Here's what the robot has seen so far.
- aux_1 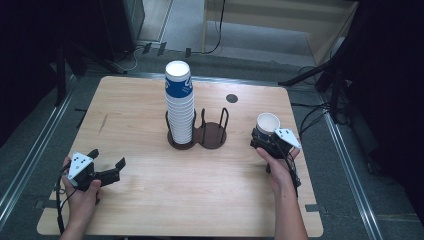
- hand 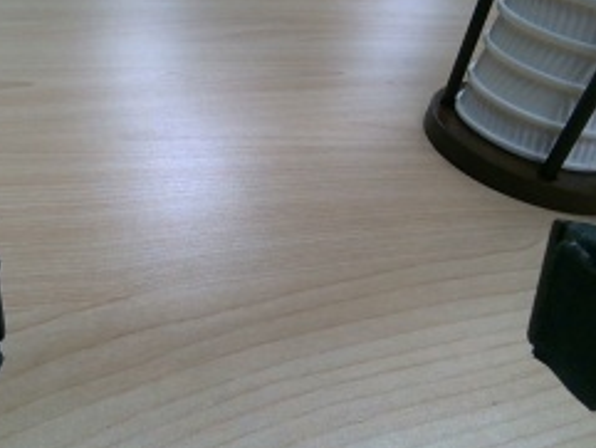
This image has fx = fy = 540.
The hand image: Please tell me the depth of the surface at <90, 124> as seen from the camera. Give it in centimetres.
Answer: 22.9 cm
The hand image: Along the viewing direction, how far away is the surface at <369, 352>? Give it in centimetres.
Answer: 16.5 cm
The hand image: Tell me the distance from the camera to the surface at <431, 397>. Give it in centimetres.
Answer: 15.8 cm
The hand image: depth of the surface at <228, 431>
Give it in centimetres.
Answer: 13.4 cm
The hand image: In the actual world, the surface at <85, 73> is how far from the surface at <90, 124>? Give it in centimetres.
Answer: 5.4 cm
